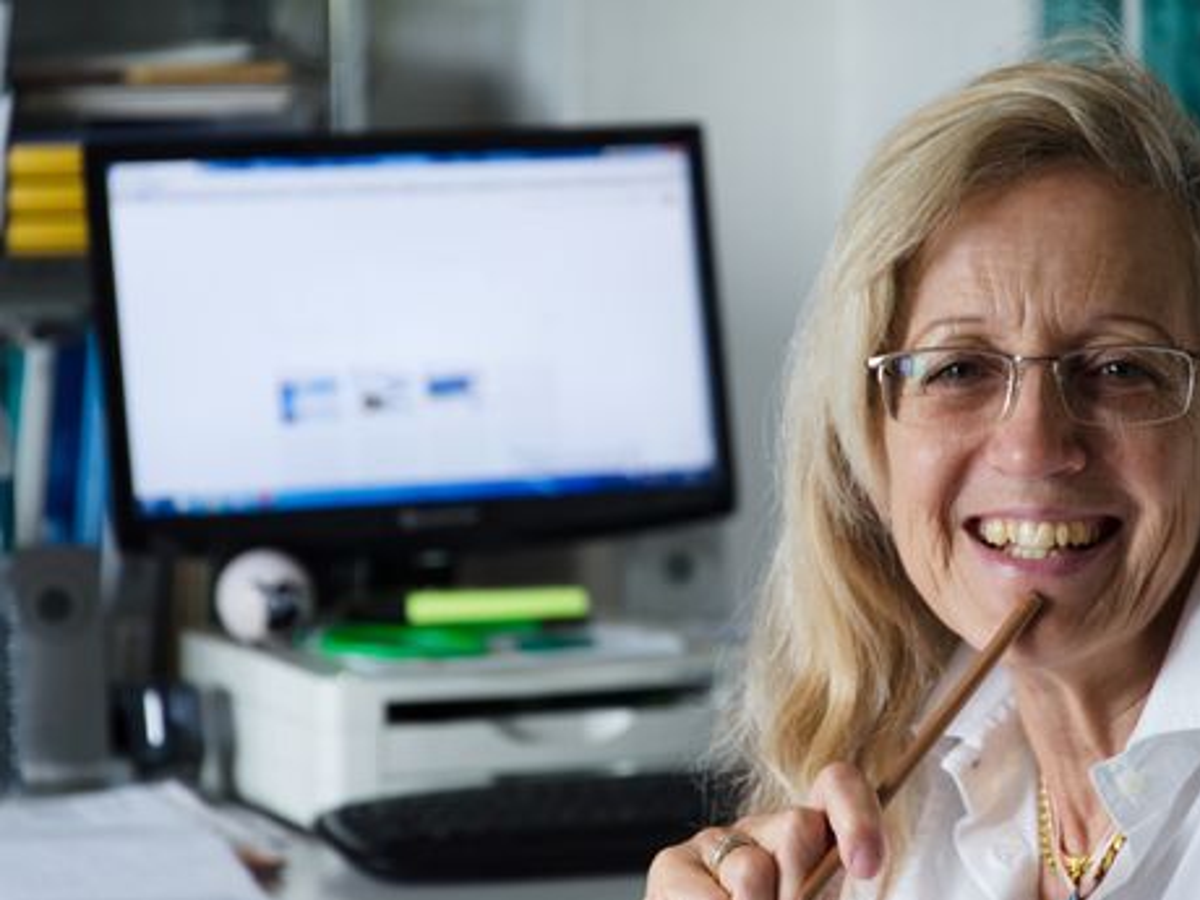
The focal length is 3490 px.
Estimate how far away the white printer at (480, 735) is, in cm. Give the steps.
Edge pixels: (179, 671), (720, 664)
Physical span ~ 34.3 cm
Span in the image = sqrt((720 - 179)**2 + (671 - 664)**2) = 541 px
Depth = focal length * physical span / span in the image = 3490 * 34.3 / 541 = 221.3 cm
